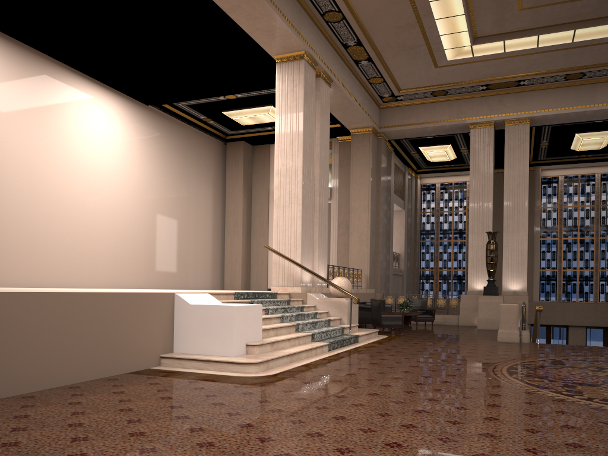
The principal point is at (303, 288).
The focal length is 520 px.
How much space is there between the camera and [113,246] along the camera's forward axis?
1414 cm

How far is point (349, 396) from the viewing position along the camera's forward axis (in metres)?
5.12

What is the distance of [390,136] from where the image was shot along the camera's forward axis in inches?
709

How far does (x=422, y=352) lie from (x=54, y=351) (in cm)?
577

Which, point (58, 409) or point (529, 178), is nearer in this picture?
point (58, 409)

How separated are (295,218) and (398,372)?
589cm

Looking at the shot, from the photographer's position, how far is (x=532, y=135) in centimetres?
1793

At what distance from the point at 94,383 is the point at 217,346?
5.57ft

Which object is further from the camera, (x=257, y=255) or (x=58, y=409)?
(x=257, y=255)

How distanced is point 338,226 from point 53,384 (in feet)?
45.1

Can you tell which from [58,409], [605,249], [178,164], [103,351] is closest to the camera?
[58,409]

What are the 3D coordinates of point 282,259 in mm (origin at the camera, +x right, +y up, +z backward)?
(-478, 642, -11864)

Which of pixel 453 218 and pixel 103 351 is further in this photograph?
pixel 453 218

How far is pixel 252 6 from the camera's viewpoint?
32.3 ft

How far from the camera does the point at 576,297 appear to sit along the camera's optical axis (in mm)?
21873

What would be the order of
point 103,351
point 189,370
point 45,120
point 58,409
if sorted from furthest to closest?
point 45,120, point 189,370, point 103,351, point 58,409

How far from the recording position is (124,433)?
12.1ft

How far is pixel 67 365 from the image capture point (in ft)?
17.9

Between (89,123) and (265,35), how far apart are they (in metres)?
5.31

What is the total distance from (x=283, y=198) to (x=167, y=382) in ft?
22.8

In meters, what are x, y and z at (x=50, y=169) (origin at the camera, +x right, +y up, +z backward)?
(-5.92, 2.77, -12.24)

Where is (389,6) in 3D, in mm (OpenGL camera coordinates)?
(1876, 6206, -11520)

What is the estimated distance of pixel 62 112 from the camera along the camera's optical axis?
1253cm
